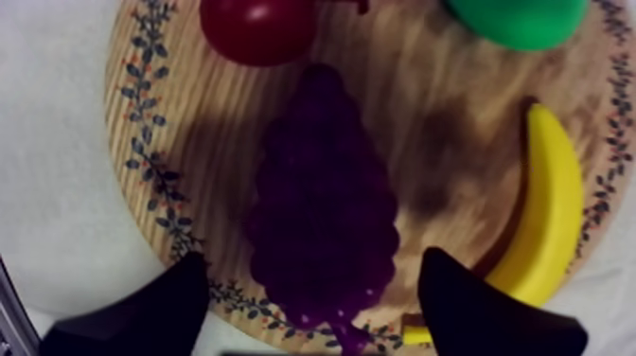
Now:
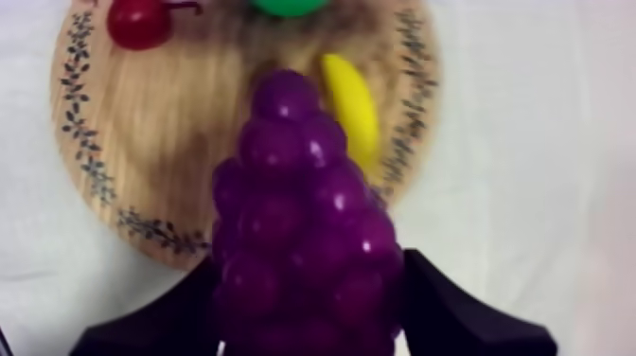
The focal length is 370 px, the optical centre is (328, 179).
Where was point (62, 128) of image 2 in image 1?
[125, 162]
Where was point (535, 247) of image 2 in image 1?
out of view
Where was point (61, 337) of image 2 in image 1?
out of view
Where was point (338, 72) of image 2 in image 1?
[550, 138]
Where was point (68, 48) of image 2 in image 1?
[133, 39]
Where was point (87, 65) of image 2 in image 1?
[164, 69]
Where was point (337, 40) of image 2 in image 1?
[543, 81]
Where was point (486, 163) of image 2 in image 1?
out of view
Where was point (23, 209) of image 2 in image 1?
[71, 251]
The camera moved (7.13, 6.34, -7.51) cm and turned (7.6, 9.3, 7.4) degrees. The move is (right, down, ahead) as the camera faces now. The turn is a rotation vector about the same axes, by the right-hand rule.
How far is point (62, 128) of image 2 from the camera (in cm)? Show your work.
Same point in image 1: (125, 162)
Lens distortion: too large to triangulate
Estimated depth ≈ 21.6 cm
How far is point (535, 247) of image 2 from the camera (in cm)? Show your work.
Same point in image 1: out of view, so can't triangulate
Estimated depth ≈ 35.6 cm
